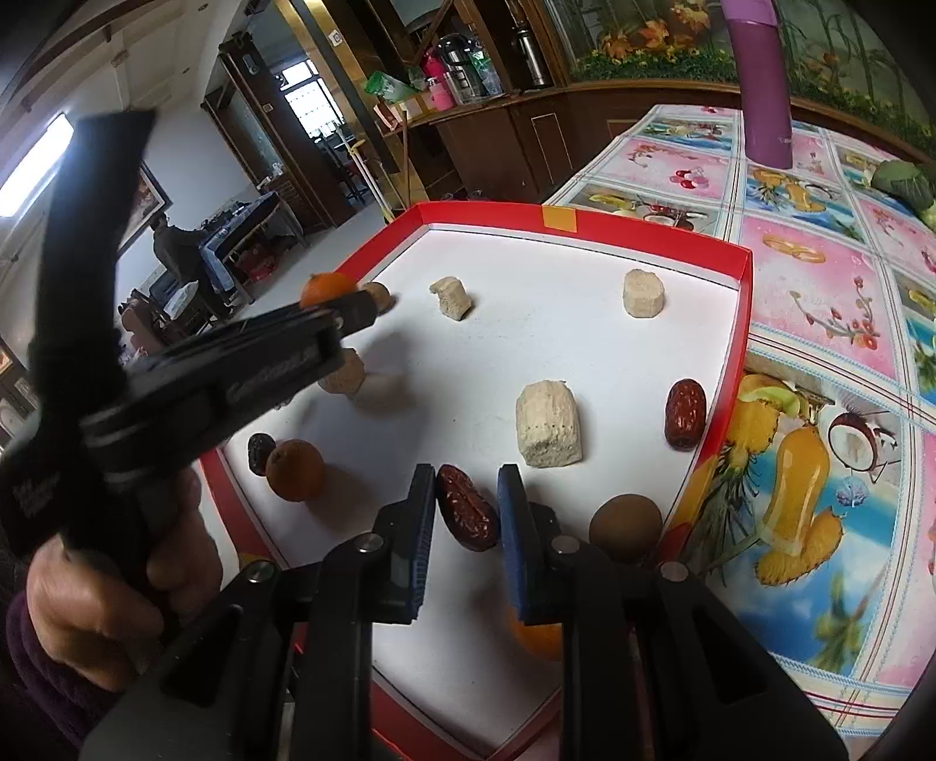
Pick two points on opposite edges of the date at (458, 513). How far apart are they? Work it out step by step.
Actual size ~ 1.6 cm
Opposite edges: (445, 525), (481, 495)
Apparent size = sqrt((481 - 445)**2 + (525 - 495)**2) = 47 px
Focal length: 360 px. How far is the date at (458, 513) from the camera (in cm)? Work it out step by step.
Depth = focal length * actual size / apparent size = 360 * 1.6 / 47 = 12.3 cm
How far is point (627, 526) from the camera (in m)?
0.101
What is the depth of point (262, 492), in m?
0.182
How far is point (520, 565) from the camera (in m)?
0.073
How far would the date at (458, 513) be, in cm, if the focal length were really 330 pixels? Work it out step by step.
Depth = focal length * actual size / apparent size = 330 * 1.6 / 47 = 11.2 cm
